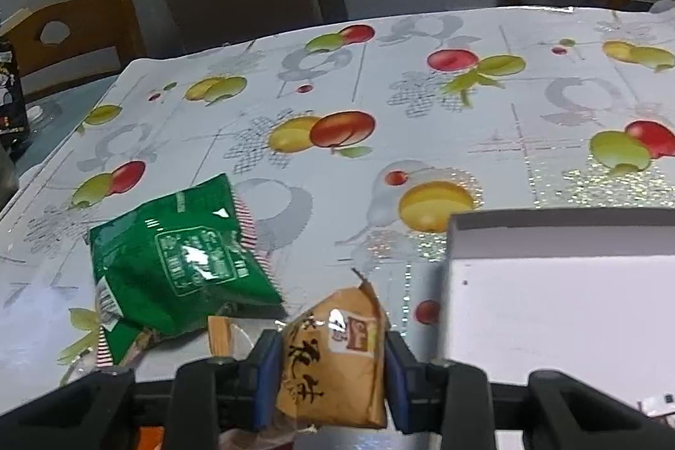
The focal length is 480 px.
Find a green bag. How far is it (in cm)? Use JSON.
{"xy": [173, 262], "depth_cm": 27.3}
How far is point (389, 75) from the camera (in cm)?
49.2
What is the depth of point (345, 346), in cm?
13.5
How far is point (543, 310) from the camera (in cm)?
25.2
